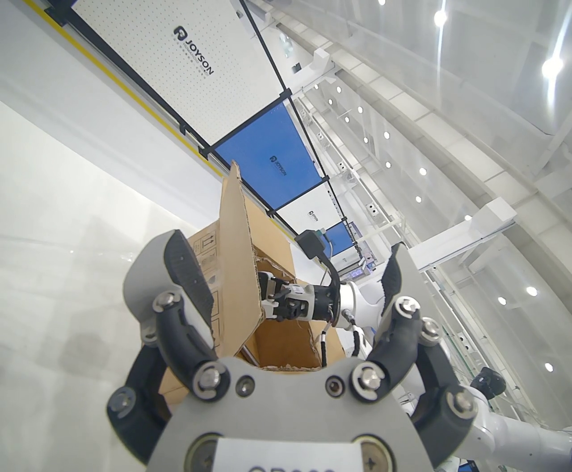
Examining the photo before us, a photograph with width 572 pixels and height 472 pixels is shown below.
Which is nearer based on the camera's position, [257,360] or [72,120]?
[257,360]

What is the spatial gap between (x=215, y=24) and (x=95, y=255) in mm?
2175

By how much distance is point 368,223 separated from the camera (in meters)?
9.670

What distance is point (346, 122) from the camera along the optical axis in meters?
10.855

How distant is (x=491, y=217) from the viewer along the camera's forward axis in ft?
21.039

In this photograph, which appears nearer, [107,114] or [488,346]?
[107,114]

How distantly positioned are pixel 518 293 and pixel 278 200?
9.739m

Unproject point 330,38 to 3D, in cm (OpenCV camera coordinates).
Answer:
(187.0, -955.4, 977.4)

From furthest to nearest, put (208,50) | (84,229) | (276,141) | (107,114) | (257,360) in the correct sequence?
(276,141), (208,50), (107,114), (257,360), (84,229)

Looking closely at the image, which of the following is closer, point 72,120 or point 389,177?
point 72,120

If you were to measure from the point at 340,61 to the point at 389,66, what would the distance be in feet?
8.361

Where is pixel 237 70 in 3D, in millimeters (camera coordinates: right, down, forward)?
(-506, -1536, 1907)

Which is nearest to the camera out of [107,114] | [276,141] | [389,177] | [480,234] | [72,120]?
[72,120]

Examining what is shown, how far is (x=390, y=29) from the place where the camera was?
25.739 ft

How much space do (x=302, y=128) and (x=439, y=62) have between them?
8398 mm

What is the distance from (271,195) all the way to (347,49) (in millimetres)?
11097

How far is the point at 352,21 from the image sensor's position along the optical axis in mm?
8973

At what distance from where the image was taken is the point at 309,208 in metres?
3.899

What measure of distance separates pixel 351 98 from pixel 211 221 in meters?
11.558

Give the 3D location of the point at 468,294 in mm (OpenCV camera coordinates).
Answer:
(7331, 2433, 8540)

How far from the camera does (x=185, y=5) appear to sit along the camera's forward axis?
1440mm

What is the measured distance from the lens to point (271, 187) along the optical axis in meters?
3.236

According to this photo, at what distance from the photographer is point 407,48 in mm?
7759
